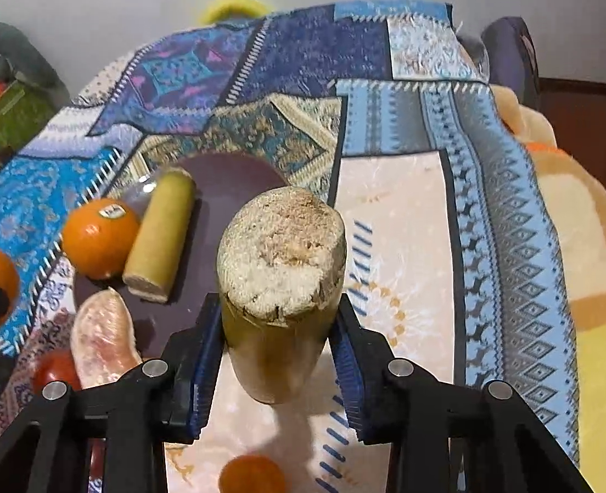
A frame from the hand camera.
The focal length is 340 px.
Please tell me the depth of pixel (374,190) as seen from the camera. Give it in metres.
about 0.264 metres
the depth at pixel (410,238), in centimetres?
about 23.0 centimetres
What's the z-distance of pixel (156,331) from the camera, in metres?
about 0.213 metres
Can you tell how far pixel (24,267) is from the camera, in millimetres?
about 271 millimetres
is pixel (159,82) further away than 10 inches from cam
yes
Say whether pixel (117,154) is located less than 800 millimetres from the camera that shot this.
yes
